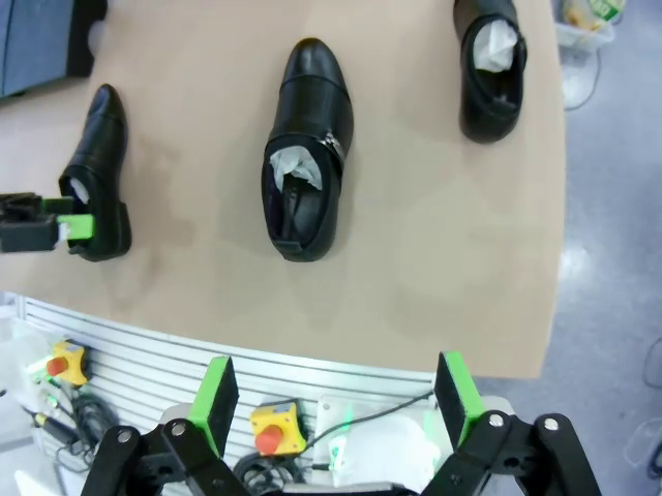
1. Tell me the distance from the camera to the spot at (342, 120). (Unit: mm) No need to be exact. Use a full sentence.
From where the picture was taken, the spot at (342, 120) is about 400 millimetres away.
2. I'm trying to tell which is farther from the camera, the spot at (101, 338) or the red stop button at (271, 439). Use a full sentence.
Of the spot at (101, 338) and the red stop button at (271, 439), the more remote from the camera is the spot at (101, 338).
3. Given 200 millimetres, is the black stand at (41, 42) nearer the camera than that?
no
